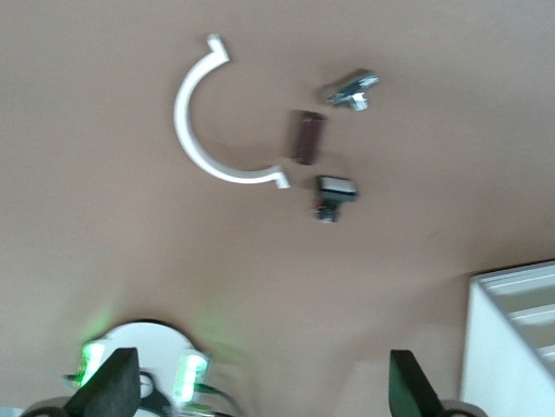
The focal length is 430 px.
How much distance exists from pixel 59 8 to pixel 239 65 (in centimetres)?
19.4

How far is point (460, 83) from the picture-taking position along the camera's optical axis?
1.695 ft

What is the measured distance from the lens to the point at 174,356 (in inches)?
26.58

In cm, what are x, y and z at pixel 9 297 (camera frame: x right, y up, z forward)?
(-39.9, -13.3, 63.9)

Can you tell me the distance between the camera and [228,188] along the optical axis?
1.866ft

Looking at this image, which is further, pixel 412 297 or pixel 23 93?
pixel 412 297

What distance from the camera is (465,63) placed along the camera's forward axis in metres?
0.504

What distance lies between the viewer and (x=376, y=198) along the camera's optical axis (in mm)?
591

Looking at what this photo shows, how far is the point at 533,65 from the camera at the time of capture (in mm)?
511

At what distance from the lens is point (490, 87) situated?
1.708 feet

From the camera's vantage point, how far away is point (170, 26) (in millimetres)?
467

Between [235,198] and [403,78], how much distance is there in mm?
262

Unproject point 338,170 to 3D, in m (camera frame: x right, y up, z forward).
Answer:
(0.081, 0.050, 0.566)

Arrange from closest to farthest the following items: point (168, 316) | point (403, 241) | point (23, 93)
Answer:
point (23, 93), point (403, 241), point (168, 316)

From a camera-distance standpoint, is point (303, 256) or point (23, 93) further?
point (303, 256)

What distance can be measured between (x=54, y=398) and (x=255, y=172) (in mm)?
568

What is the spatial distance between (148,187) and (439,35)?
402 mm

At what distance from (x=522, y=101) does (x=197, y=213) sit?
17.69 inches

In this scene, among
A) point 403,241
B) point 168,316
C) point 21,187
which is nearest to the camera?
point 21,187

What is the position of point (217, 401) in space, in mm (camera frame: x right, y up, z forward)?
(-111, -358, 787)

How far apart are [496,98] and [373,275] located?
0.307m

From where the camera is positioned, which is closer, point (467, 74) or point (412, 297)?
point (467, 74)

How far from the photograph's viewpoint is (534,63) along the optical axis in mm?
509
